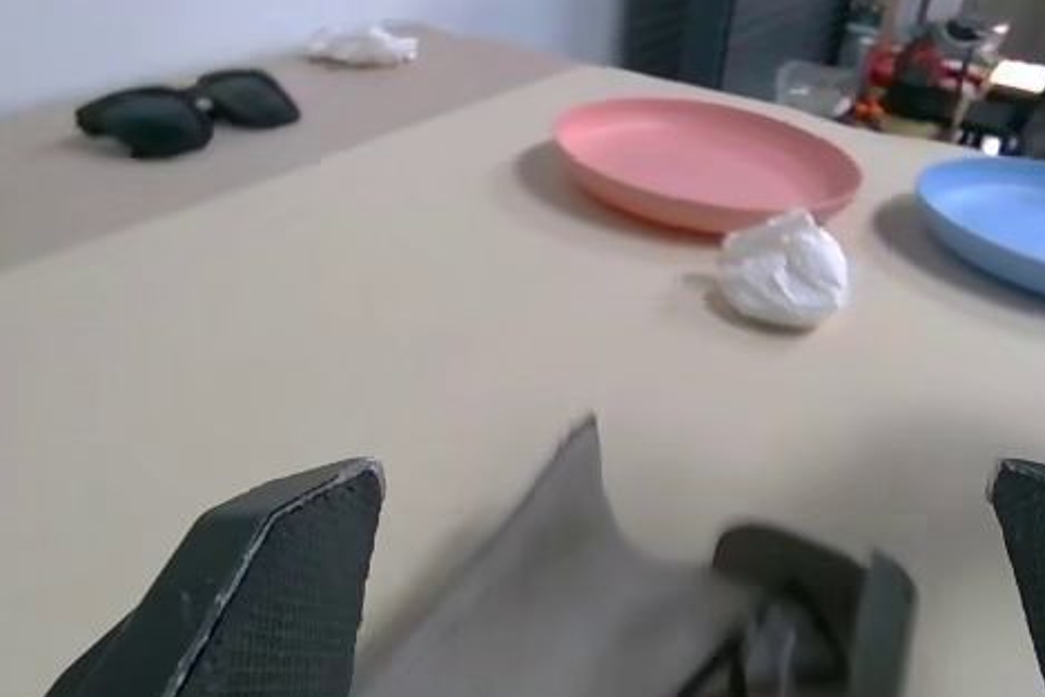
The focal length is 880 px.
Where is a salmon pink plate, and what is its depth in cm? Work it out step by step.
Pixel: (667, 145)
Opposite edges: (556, 137), (851, 196)
Apparent size = √((851 − 556)² + (196 − 137)²) = 301 px
True size ≈ 18.2 cm
Depth = focal length × true size ÷ apparent size = 880 × 18.2 ÷ 301 = 53.2 cm
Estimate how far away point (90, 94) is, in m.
0.592
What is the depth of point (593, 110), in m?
0.576
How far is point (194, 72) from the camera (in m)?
0.661
